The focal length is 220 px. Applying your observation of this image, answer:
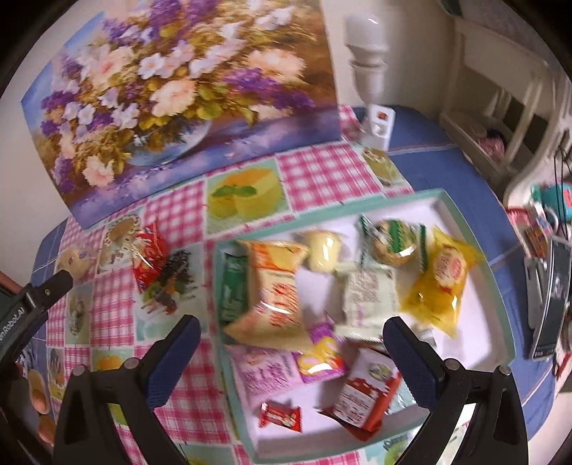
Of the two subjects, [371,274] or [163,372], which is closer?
[163,372]

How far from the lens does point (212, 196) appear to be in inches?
12.18

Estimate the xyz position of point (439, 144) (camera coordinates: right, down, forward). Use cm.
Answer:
(28.7, -20.5, 31.0)

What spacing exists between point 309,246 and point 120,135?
0.36 meters

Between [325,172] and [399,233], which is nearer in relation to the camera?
[399,233]

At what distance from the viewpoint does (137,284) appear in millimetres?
242

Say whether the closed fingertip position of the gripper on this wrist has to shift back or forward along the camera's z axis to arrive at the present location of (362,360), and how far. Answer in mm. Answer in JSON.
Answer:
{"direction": "forward", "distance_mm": 20}

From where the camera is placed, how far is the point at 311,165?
0.31 metres

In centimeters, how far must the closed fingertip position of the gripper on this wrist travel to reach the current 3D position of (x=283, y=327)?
3.1

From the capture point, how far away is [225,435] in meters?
0.16

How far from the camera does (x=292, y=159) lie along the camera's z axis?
323mm

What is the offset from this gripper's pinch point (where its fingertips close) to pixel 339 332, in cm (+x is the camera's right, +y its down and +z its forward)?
(4.1, 3.2, 4.5)

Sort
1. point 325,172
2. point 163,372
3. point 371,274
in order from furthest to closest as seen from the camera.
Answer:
point 325,172
point 371,274
point 163,372

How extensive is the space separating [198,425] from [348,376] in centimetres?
17.2

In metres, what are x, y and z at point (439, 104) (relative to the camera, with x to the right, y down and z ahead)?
(0.376, -0.369, 0.357)

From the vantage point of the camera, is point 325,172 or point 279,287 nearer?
point 279,287

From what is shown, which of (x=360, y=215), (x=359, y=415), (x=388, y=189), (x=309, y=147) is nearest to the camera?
(x=359, y=415)

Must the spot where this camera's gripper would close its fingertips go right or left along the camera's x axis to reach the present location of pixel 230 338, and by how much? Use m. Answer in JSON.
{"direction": "left", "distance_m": 0.055}

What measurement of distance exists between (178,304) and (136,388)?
21.0 cm

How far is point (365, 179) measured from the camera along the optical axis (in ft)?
0.93

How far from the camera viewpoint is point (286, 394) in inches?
7.00

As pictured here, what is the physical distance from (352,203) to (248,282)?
0.541 feet

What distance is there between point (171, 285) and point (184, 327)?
194 mm

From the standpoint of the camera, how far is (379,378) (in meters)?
0.13

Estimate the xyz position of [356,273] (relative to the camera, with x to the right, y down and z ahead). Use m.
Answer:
(0.065, 0.021, 0.206)

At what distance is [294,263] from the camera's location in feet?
0.60

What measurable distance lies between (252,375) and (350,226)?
0.19 metres
